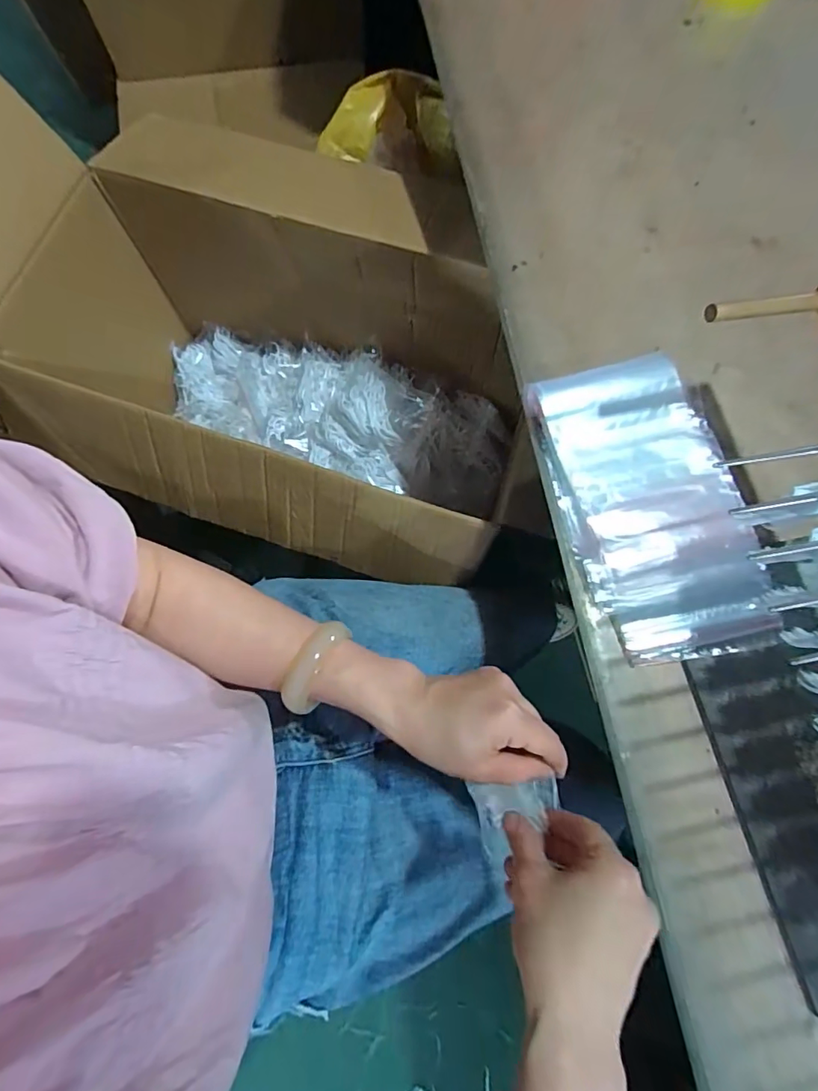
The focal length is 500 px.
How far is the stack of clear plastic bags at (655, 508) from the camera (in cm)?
40.9
